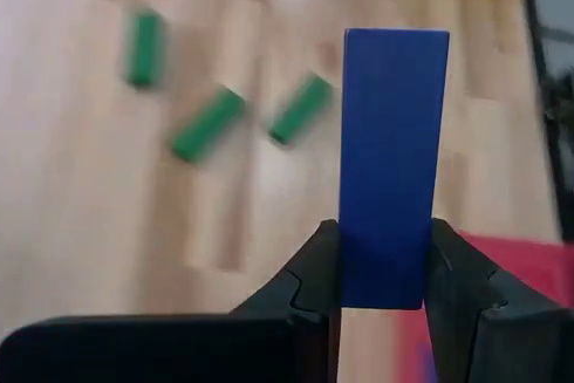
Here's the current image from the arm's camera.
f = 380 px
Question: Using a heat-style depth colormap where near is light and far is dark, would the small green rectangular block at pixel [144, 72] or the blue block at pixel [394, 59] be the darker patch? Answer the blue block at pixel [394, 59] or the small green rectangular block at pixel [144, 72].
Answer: The small green rectangular block.

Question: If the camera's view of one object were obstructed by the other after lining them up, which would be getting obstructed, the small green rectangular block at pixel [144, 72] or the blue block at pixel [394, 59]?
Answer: The small green rectangular block.

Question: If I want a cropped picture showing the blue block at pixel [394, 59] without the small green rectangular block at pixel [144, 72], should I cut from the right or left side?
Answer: Left.

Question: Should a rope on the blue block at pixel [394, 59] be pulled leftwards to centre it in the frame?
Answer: Yes.

